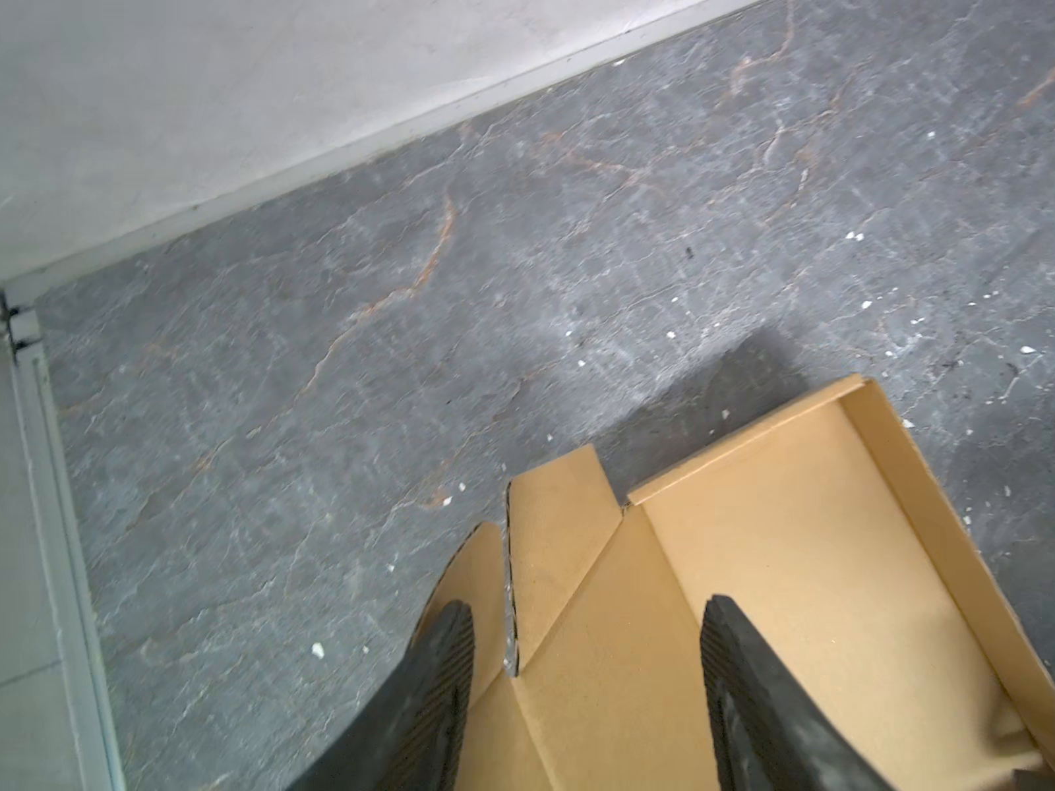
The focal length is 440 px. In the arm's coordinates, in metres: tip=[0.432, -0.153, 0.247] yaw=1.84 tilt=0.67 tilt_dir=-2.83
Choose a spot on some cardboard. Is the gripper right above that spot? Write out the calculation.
Cardboard: at (806, 520)
Spot straight below the gripper: (593, 520)
Error right in the image ≈ 0.148 m
Error up in the image ≈ 0.001 m
Image right, in the arm's axes = (cos(yaw), sin(yaw)) = (cos(1.84), sin(1.84)) = (-0.266, 0.964)
Image up, in the arm's axes = (-sin(yaw), cos(yaw)) = (-0.964, -0.266)
Move = error right · image right + error up · image up = 0.148 · (-0.266, 0.964) + 0.001 · (-0.964, -0.266) = (-0.040, 0.142) m
New position = tip + move = (0.432, -0.153) + (-0.040, 0.142) = (0.392, -0.011) m
Length of the move = √((-0.040)² + 0.142²) = 0.148 m
Lined up (within 0.02 m)? 0.148 ≥ 0.02, so no
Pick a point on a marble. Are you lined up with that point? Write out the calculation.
Marble: at (911, 193)
Spot straight below the gripper: (593, 520)
Error right in the image ≈ 0.260 m
Error up in the image ≈ 0.235 m
Image right, in the arm's axes = (cos(yaw), sin(yaw)) = (cos(1.84), sin(1.84)) = (-0.266, 0.964)
Image up, in the arm's axes = (-sin(yaw), cos(yaw)) = (-0.964, -0.266)
Move = error right · image right + error up · image up = 0.260 · (-0.266, 0.964) + 0.235 · (-0.964, -0.266) = (-0.296, 0.188) m
New position = tip + move = (0.432, -0.153) + (-0.296, 0.188) = (0.136, 0.035) m
Length of the move = √((-0.296)² + 0.188²) = 0.351 m
Lined up (within 0.02 m)? 0.351 ≥ 0.02, so no
